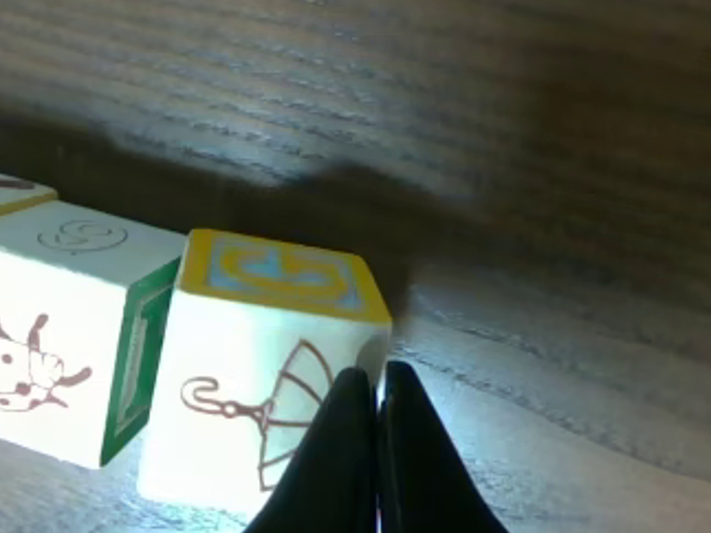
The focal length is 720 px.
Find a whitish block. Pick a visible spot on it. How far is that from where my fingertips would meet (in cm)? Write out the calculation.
Where the fingertips would meet: pixel (361, 426), depth ≈ 9.5 cm
Whitish block: pixel (53, 289), depth ≈ 10.2 cm
Forward = object depth − fingertip depth = 10.2 − 9.5 = 0.7 cm
Right of the fingertips ≈ -4.4 cm
Down from the fingertips ≈ -1.7 cm
Distance = √(forward² + right² + down²) = √(0.7² + (-4.4)² + (-1.7)²) = 4.8 cm
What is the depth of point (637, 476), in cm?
12.0
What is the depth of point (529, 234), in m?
0.12
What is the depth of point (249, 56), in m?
0.12
